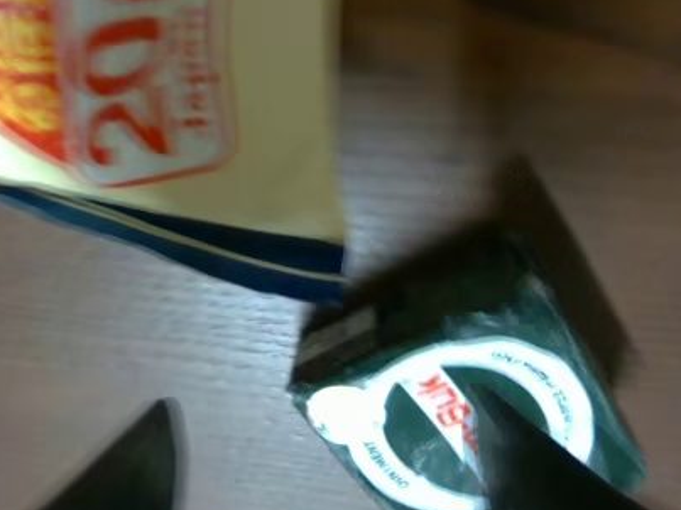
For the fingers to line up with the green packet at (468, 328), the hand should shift 3 centimeters to the right.
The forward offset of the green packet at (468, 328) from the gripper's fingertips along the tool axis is 3 centimeters.
